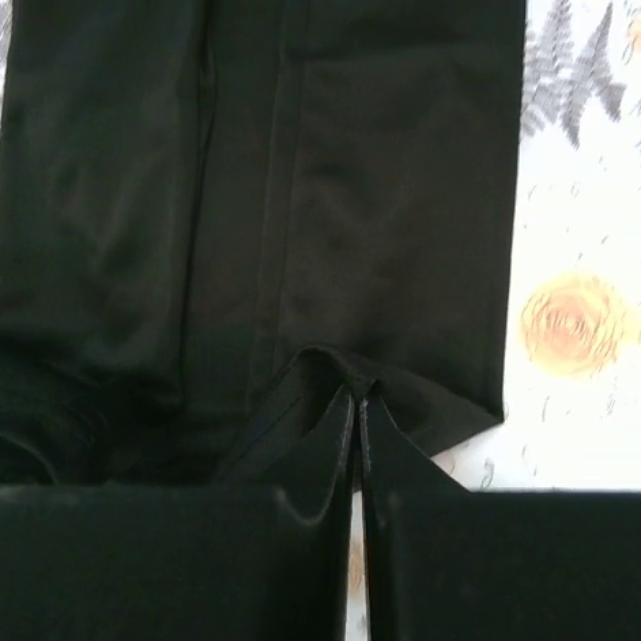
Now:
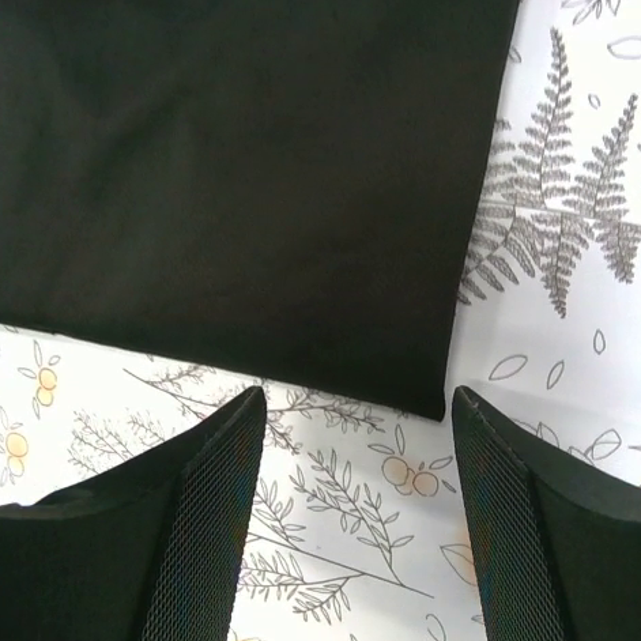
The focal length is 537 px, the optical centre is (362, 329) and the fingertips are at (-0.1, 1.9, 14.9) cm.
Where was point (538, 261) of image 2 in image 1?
[556, 113]
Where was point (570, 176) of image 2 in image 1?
[573, 57]
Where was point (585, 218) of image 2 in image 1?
[585, 83]
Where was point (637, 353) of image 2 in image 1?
[628, 168]
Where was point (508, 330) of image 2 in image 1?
[539, 161]
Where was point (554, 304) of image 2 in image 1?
[570, 141]
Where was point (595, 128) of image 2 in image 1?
[587, 26]
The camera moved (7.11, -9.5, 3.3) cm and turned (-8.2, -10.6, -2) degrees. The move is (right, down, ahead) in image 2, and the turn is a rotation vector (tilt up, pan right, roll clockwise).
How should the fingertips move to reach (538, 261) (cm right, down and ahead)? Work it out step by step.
Match in image 1: (556, 113)
Lens distortion: small
With the camera's turn undone = (556, 113) rotated by (8.2, 10.6, 2) degrees = (709, 1)
Disparity in y = 1 - 261 = -260 px
Pixels from centre = 1 - 329 = -328 px
Depth = (focal length * move down - pixels from centre * move ahead) / disparity = (537 * (-9.5) - (-328) * 3.3) / (-260) = (-5101.5 - (-1082.4)) / (-260) = -4019.1 / (-260) = 15.5 cm
Right of the camera = (x - centre x) * depth / focal length = (538 - 362) * 15.5 / 537 = 5.1 cm
Down from the camera = (y - centre y) * depth / focal length = (261 - 329) * 15.5 / 537 = -2.0 cm
Offset = (right, down, depth) - fingertips = (5.1, -2.0, 15.5) - (-0.1, 1.9, 14.9) = (5.2, -3.9, 0.6) cm
If I closed now, would that point be between the fingertips? no
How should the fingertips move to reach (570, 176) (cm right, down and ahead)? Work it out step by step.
Match in image 1: (573, 57)
Lens distortion: small
With the camera's turn undone = (573, 57) rotated by (8.2, 10.6, 2) degrees = (740, -74)
Disparity in y = -74 - 176 = -250 px
Pixels from centre = -74 - 329 = -403 px
Depth = (focal length * move down - pixels from centre * move ahead) / disparity = (537 * (-9.5) - (-403) * 3.3) / (-250) = (-5101.5 - (-1329.9)) / (-250) = -3771.6 / (-250) = 15.1 cm
Right of the camera = (x - centre x) * depth / focal length = (570 - 362) * 15.1 / 537 = 5.8 cm
Down from the camera = (y - centre y) * depth / focal length = (176 - 329) * 15.1 / 537 = -4.3 cm
Offset = (right, down, depth) - fingertips = (5.8, -4.3, 15.1) - (-0.1, 1.9, 14.9) = (5.9, -6.2, 0.2) cm
If I closed now, would that point be between the fingertips? no
